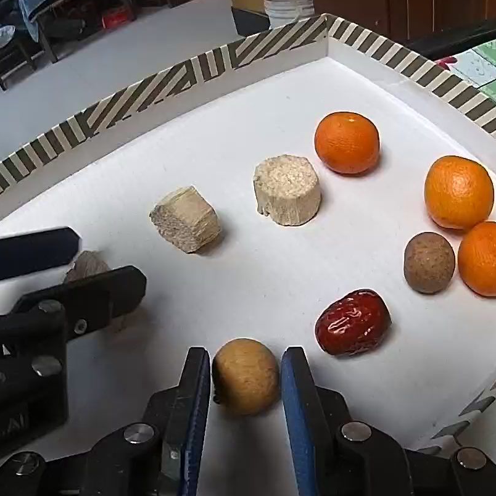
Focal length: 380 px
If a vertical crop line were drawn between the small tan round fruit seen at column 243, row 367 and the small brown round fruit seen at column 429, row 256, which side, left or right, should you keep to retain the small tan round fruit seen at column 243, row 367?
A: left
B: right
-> A
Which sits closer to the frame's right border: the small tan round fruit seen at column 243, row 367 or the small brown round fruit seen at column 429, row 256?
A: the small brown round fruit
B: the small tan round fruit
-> A
